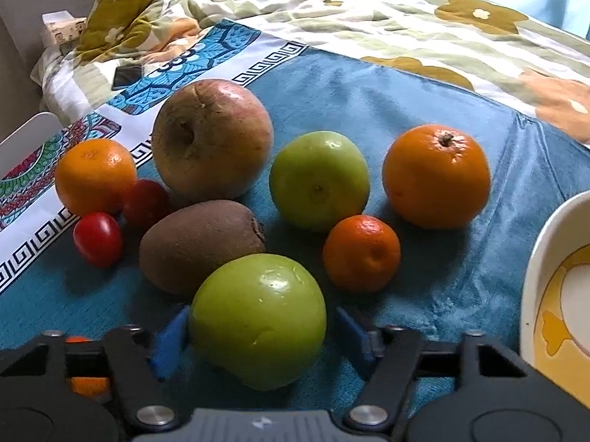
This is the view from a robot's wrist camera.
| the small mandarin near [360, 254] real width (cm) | 3.6 |
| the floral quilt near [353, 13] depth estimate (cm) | 84.7 |
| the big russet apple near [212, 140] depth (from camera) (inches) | 7.1 |
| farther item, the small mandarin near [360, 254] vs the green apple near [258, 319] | small mandarin |
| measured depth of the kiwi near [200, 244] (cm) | 16.6 |
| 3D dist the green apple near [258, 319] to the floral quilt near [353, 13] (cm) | 98.1 |
